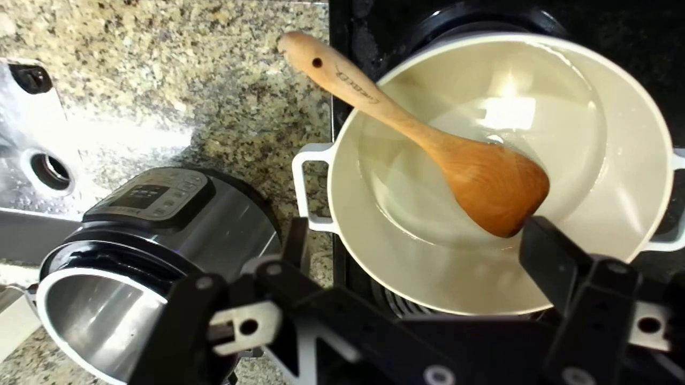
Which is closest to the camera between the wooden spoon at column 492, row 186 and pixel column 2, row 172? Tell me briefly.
Pretty sure it's the wooden spoon at column 492, row 186.

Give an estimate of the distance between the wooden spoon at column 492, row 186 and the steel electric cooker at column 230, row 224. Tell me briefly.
About 0.293 metres apart.

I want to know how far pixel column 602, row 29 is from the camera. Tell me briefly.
0.336 metres.

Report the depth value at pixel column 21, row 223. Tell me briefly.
Approximately 0.866 metres.

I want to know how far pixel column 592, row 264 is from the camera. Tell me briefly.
Close to 0.118 metres.

